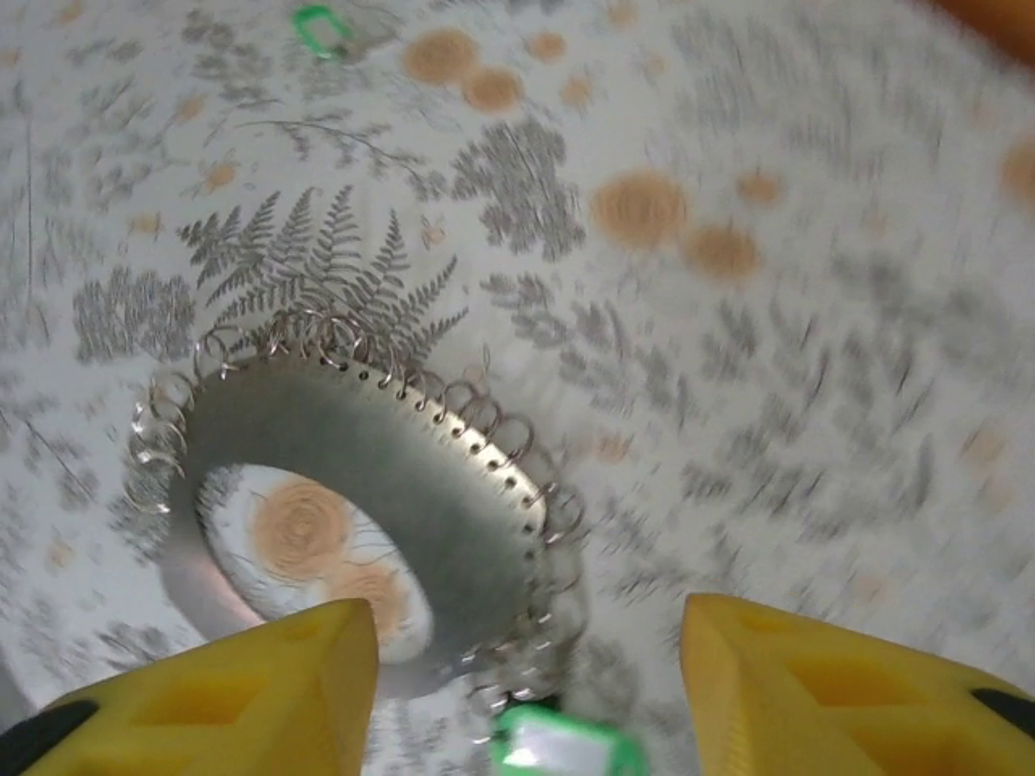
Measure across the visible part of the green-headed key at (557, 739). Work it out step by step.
True size: about 4.5 cm
Edge pixels: (492, 739), (633, 739)
Apparent size = 633 - 492 = 141 px
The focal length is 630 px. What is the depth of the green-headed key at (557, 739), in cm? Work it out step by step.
Depth = focal length * true size / apparent size = 630 * 4.5 / 141 = 20.1 cm
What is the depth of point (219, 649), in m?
0.07
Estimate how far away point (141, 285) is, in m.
0.30
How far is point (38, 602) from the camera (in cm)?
24.5
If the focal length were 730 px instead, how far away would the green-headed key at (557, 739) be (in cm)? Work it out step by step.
Depth = focal length * true size / apparent size = 730 * 4.5 / 141 = 23.3 cm
